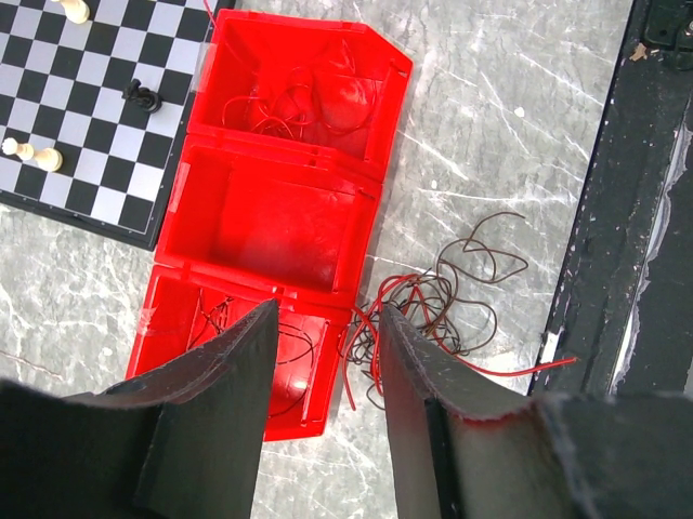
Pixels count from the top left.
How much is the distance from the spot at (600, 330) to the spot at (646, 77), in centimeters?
about 23.7 centimetres

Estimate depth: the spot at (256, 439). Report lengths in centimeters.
about 11.5 centimetres

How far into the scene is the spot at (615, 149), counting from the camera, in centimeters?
about 38.8 centimetres

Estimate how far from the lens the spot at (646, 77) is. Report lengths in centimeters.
about 38.6 centimetres

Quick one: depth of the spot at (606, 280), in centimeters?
about 38.2 centimetres

